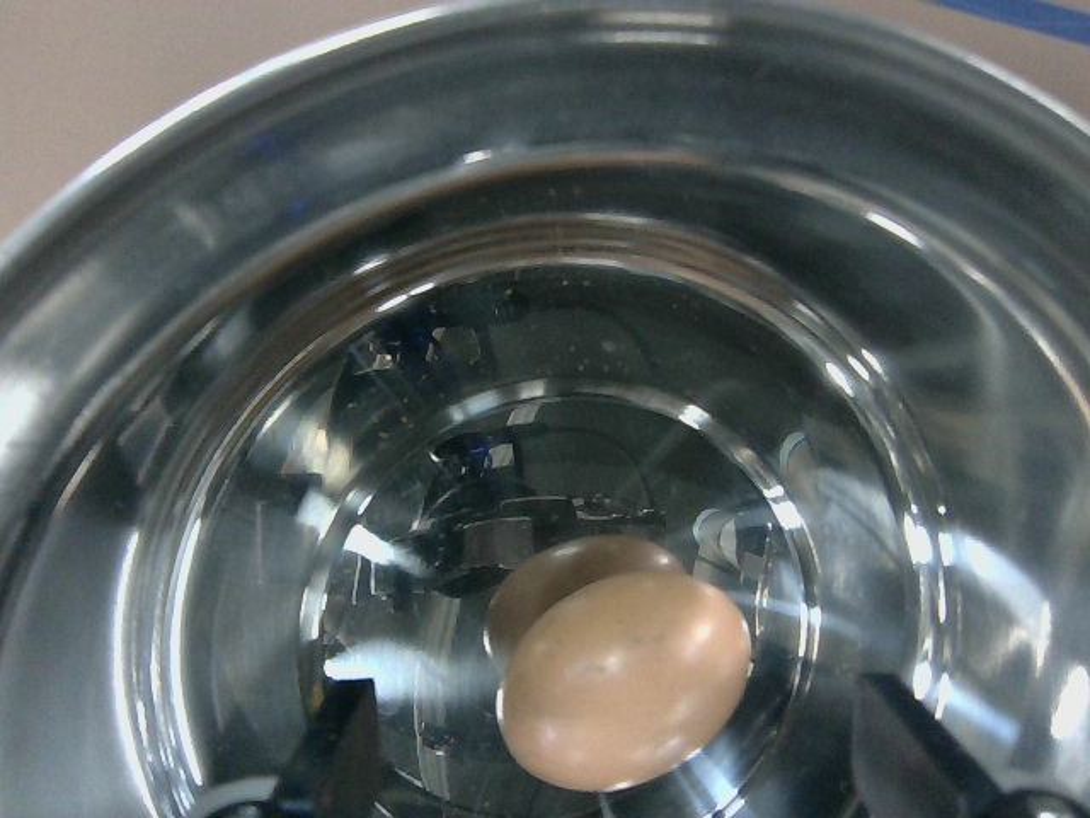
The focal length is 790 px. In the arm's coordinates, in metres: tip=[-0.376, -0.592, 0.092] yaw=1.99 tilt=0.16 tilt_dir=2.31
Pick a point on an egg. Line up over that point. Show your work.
Egg: pixel (625, 677)
Going straight down, the gripper lands at: (610, 694)
Gap right in the picture ~ 0.003 m
Gap up in the picture ~ 0.004 m
Picture right, in the arm's axes = (cos(yaw), sin(yaw)) = (cos(1.99), sin(1.99)) = (-0.407, 0.913)
Picture up, in the arm's axes = (-sin(yaw), cos(yaw)) = (-0.913, -0.407)
Move = gap right * picture right + gap up * picture up = 0.003 * (-0.407, 0.913) + 0.004 * (-0.913, -0.407) = (-0.005, 0.001) m
New position = tip + move = (-0.376, -0.592) + (-0.005, 0.001) = (-0.381, -0.591) m
Distance to move = sqrt((-0.005)**2 + 0.001**2) = 0.005 m
Lined up before moving (within 0.02 m)? 0.005 < 0.02, so yes
